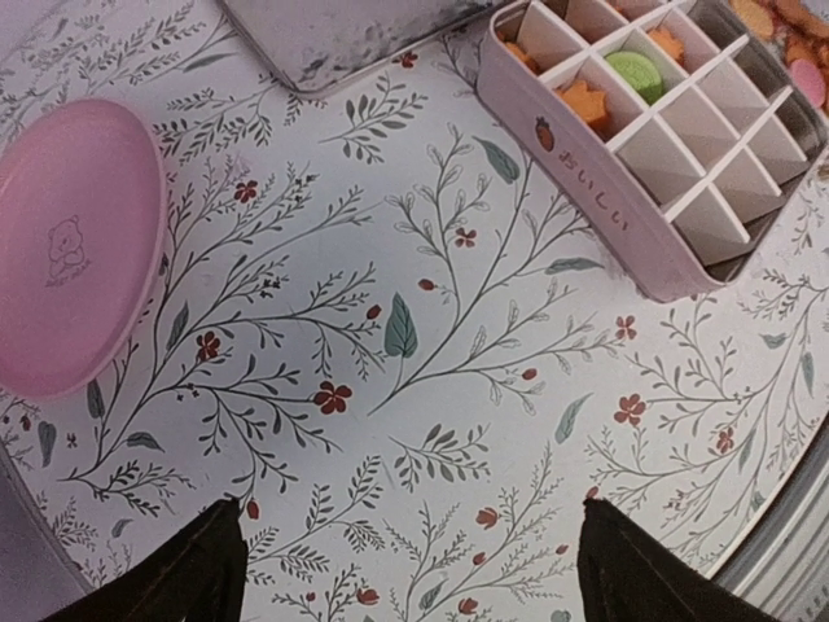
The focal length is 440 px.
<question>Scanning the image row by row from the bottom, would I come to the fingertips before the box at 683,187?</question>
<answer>Yes</answer>
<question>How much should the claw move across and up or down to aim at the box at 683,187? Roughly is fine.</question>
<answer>14 cm right; 6 cm up</answer>
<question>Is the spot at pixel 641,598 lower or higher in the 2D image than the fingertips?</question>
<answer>Lower</answer>
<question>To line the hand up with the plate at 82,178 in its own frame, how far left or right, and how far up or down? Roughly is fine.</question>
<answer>22 cm left; 6 cm up</answer>
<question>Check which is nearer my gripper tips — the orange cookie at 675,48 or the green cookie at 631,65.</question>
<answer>The green cookie</answer>
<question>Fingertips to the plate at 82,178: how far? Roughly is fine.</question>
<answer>30 cm</answer>
